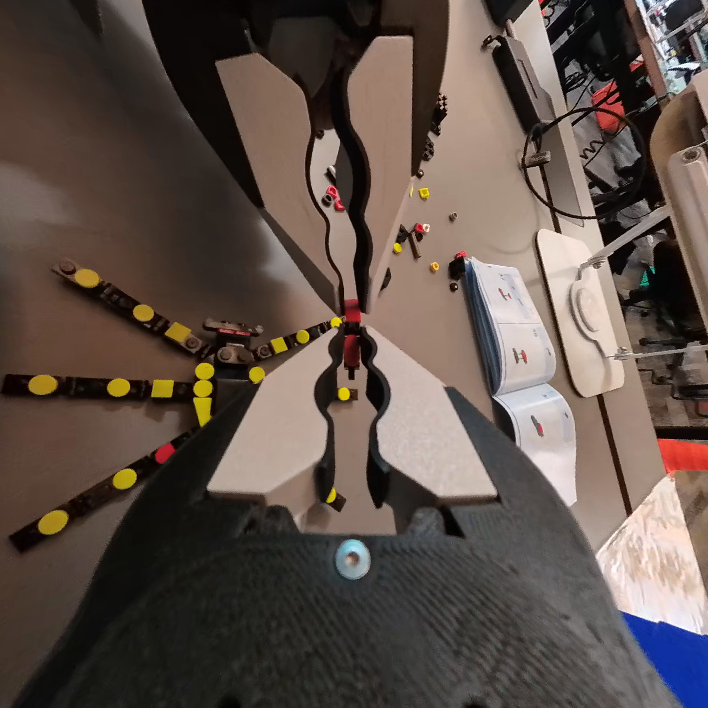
depth of the spot at (315, 392)
[centimeters] Answer: 9.2 centimetres.
Tell me the distance from the viewpoint to the spot at (590, 374). [centimeters] Answer: 38.6 centimetres.
What is the depth value of the spot at (657, 360), in centimeters? Answer: 274.0 centimetres.
Which is at less depth: the spot at (426, 16) or the spot at (108, 110)? Answer: The spot at (426, 16).
For this image, determine the depth of the spot at (375, 187). [centimeters] Answer: 11.8 centimetres.
please estimate depth for the spot at (531, 87)
[centimeters] Answer: 42.8 centimetres.
What distance is there between the spot at (108, 110) and the spot at (315, 392), in centimeters? Answer: 19.4 centimetres.
